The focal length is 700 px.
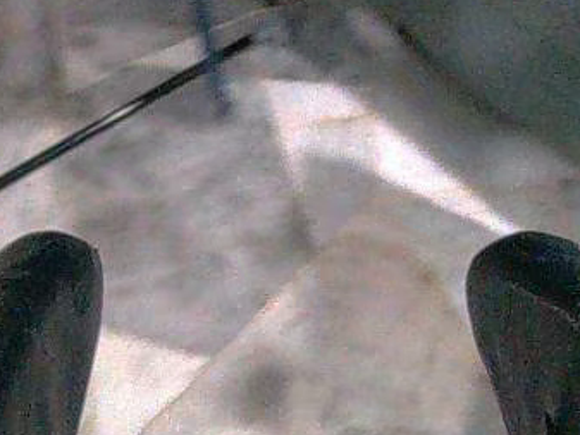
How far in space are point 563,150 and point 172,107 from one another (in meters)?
0.50

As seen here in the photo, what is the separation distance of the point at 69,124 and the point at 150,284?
28.0 cm

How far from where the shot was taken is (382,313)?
78.8 centimetres

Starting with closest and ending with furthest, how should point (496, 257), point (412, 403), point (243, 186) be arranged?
point (496, 257), point (412, 403), point (243, 186)

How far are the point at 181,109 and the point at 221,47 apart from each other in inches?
4.65

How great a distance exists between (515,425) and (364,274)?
2.381 ft

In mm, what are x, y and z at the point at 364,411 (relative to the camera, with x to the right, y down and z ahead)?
(76, 201, 726)

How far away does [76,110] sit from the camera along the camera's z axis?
962 mm

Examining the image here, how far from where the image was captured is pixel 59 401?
80 millimetres

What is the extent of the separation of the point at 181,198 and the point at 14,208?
0.22m

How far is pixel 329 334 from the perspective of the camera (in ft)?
2.55

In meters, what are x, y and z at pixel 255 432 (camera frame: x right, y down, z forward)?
(-0.036, 0.224, 0.722)

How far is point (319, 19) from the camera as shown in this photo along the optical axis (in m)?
1.03

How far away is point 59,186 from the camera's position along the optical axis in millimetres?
903

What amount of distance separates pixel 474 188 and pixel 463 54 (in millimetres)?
161

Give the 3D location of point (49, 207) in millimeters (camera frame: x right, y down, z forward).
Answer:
(-312, -13, 886)

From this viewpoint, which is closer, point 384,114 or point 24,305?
point 24,305

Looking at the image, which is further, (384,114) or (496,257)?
(384,114)

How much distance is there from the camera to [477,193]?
862mm

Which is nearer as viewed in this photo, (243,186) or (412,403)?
(412,403)

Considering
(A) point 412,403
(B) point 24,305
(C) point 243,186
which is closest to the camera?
(B) point 24,305

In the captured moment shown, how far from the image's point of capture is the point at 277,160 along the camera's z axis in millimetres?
902

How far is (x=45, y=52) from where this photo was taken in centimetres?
103.2
